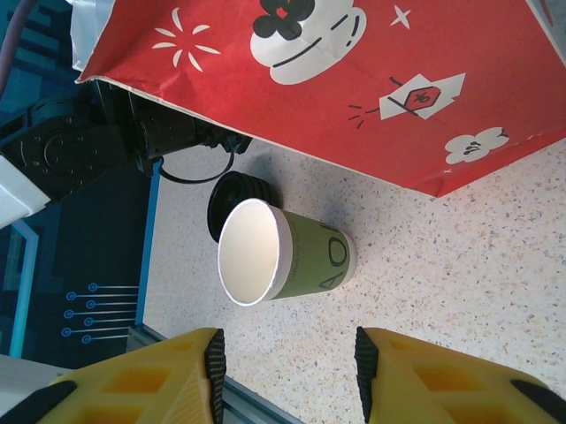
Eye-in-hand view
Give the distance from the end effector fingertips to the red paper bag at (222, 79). 100 mm
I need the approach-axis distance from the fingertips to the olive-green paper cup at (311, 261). 168 mm
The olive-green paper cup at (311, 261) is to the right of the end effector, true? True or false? True
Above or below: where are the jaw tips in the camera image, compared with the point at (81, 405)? Above
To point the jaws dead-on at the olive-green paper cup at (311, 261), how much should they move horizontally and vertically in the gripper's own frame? Right 20 mm, down 86 mm
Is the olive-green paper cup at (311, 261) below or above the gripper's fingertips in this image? Above
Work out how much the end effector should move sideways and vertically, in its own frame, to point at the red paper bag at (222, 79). Left 26 mm, up 60 mm
